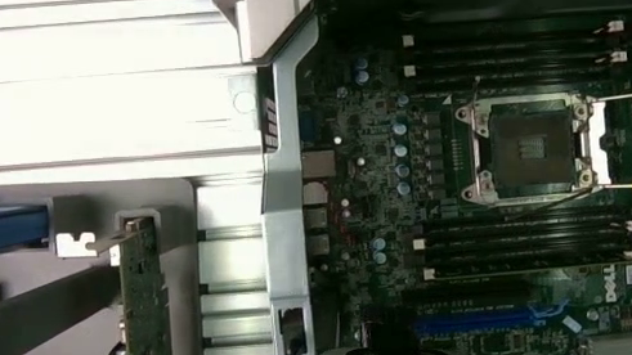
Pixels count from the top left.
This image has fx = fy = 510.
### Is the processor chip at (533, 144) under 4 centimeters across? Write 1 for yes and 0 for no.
0

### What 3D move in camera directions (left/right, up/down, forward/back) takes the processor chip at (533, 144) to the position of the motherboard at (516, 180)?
Left 1.2 centimeters, then down 2.5 centimeters, then back 0.0 centimeters

